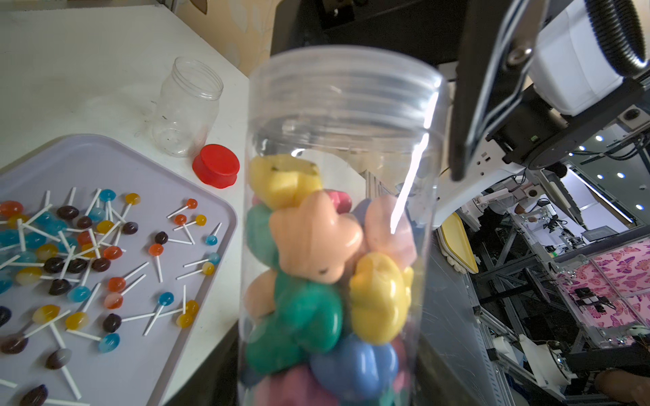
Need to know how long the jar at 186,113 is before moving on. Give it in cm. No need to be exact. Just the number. 14
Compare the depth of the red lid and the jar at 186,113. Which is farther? red lid
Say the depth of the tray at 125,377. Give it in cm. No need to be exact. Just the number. 21
